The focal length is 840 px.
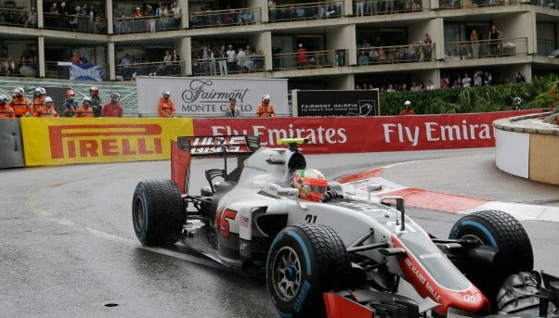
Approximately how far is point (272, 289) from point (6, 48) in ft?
150

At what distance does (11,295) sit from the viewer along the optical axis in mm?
6994

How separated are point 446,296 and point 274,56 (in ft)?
145

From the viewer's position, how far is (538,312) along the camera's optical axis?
5627mm

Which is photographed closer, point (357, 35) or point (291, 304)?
point (291, 304)

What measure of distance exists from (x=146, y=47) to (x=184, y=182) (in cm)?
4177

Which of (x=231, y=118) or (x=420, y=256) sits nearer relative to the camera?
(x=420, y=256)

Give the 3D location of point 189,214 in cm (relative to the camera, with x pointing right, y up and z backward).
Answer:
(-102, -64, -957)

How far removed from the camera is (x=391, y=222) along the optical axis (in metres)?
6.22

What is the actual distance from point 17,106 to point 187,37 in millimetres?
26177

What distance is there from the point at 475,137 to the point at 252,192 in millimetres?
21520

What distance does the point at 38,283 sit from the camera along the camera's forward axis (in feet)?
24.4

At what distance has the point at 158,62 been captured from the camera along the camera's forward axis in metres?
48.8

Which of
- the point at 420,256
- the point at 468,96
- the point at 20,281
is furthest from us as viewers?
the point at 468,96

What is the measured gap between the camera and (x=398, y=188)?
14.3 m

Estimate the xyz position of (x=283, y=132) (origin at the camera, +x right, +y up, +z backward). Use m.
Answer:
(0.13, 0.81, -25.44)

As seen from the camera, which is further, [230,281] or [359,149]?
[359,149]

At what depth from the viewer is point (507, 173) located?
15931 millimetres

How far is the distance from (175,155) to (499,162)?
874 cm

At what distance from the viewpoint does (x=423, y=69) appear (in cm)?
4776

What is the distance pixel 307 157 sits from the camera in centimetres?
2371

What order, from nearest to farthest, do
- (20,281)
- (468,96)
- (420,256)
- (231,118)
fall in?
(420,256)
(20,281)
(231,118)
(468,96)

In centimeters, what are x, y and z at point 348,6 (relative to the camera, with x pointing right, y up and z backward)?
(396, 878, -4837)
